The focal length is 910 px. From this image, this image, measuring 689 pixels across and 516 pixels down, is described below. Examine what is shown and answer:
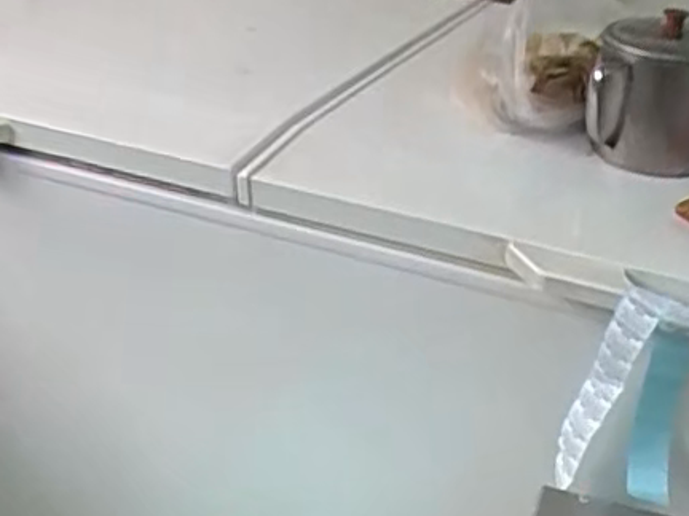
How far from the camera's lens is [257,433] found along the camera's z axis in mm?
1088

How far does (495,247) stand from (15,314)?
0.615 meters

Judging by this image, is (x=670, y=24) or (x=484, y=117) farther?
(x=484, y=117)

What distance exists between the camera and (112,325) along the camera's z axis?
3.398 ft

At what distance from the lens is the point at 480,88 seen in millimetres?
853

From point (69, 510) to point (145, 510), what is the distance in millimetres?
113

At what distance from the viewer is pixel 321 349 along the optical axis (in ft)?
3.132

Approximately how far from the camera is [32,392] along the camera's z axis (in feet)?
3.775

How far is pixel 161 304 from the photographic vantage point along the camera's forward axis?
985 mm

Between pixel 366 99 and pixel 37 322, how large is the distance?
18.04 inches

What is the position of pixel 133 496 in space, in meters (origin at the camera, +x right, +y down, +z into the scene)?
(-0.272, 0.309, 1.204)

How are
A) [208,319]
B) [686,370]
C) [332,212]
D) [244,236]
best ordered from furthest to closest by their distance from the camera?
1. [208,319]
2. [244,236]
3. [332,212]
4. [686,370]

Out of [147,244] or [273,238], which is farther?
[147,244]

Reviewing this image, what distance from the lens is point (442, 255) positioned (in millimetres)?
760

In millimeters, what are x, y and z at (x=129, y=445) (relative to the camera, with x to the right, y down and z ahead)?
(-263, 232, 1151)

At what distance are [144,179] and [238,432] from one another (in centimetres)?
36.1

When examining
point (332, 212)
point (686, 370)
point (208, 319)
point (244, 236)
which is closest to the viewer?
point (686, 370)

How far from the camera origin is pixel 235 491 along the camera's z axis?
1142 mm

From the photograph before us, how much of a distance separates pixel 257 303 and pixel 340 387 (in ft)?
0.449

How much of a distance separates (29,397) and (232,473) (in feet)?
0.866

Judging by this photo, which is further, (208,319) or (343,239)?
(208,319)

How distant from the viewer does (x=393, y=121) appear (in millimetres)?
1000

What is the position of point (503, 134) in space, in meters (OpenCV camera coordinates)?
(0.153, -0.120, 0.867)
